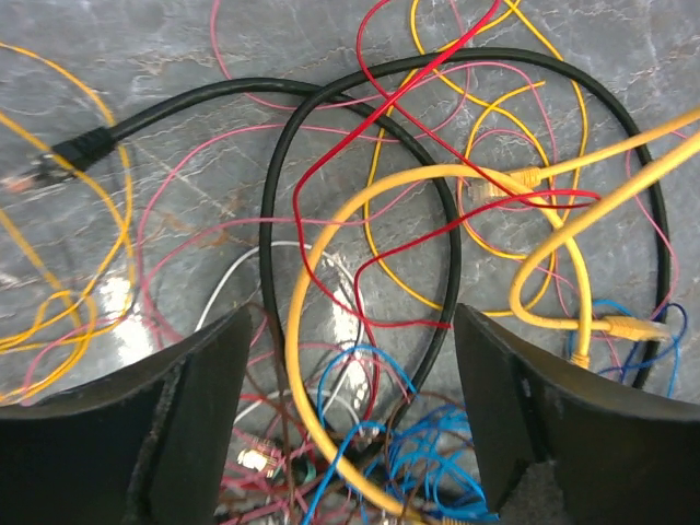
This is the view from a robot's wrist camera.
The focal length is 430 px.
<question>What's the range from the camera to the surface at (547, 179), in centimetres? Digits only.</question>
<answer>25.8</answer>
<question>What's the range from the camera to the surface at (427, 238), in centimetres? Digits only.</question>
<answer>23.6</answer>
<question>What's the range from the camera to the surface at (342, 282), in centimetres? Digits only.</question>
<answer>22.4</answer>
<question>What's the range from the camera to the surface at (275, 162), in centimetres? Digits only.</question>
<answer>20.0</answer>
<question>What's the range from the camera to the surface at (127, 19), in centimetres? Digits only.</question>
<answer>18.8</answer>
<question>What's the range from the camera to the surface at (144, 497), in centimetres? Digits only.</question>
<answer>7.6</answer>
